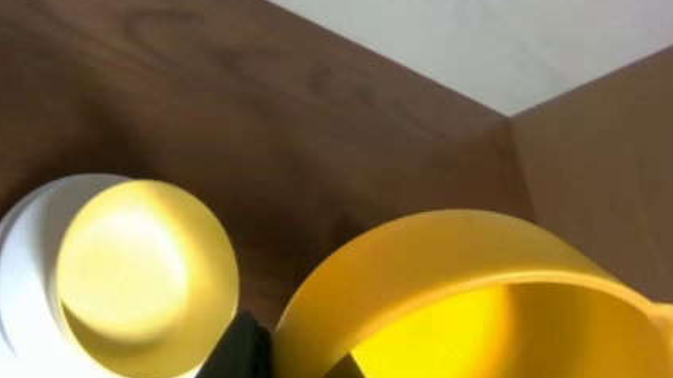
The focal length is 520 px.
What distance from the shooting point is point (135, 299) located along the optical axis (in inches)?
13.15

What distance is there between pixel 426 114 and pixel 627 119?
35.8 centimetres

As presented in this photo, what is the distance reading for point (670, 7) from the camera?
76.0cm

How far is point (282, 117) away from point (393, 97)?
0.805 ft

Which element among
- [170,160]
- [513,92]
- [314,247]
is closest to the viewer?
[170,160]

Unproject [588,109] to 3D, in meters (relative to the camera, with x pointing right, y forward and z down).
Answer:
(0.440, 0.945, -0.141)

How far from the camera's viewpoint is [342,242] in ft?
1.839

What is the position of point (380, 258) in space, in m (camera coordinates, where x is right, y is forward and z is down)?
(0.007, 0.089, 0.012)

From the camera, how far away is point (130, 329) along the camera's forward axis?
32.7cm

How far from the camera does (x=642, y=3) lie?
738 millimetres

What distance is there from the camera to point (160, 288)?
346mm

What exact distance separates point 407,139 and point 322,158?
0.194 metres

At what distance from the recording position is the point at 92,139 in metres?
0.377

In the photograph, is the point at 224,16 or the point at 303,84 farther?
the point at 303,84

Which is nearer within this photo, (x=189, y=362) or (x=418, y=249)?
(x=418, y=249)

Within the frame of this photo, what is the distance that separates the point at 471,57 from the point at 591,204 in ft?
1.114

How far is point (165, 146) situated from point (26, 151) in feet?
0.372

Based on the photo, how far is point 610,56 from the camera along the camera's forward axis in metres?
0.870

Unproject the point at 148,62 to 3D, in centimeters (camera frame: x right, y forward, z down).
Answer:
(-16.7, 43.6, -11.2)

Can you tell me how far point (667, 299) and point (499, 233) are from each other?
87.7 centimetres

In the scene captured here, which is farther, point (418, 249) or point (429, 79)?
point (429, 79)

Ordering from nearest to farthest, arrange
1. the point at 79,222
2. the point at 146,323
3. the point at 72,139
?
the point at 79,222 < the point at 146,323 < the point at 72,139

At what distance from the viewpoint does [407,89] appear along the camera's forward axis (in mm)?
778
